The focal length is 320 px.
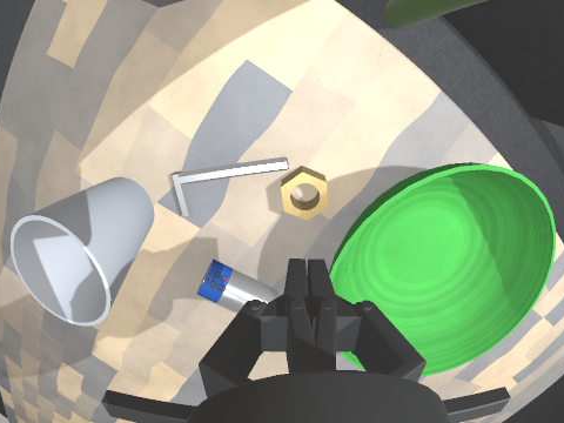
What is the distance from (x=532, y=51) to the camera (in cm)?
49.5

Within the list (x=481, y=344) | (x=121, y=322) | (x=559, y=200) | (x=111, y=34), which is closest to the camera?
(x=111, y=34)

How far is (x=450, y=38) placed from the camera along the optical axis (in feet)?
2.37

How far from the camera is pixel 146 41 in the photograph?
0.638ft

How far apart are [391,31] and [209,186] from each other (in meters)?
0.77

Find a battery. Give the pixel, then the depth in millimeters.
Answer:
[233, 287], 244 millimeters

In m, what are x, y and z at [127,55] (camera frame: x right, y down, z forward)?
(-0.116, -0.116, 0.199)

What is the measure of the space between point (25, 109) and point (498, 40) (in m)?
0.92

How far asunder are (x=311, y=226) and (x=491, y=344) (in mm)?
193

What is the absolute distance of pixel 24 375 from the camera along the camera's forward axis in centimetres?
40.6

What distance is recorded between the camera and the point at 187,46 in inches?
7.74

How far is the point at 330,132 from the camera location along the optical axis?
8.64 inches

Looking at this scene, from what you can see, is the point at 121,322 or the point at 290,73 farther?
the point at 121,322

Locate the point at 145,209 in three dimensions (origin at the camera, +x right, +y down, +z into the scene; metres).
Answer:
(-0.106, -0.001, 0.230)

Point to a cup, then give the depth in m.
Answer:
(65, 264), 0.201 m

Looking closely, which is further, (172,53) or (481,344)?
(481,344)

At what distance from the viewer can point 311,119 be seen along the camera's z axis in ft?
0.71

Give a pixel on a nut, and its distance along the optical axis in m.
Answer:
[306, 206], 0.234 m

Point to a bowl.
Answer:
[450,259]

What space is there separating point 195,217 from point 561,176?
1281 mm

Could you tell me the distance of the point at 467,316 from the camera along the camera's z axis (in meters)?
0.25

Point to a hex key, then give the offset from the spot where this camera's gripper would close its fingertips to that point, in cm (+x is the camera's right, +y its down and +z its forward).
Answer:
(219,174), offset (-5.7, -5.8, 7.6)
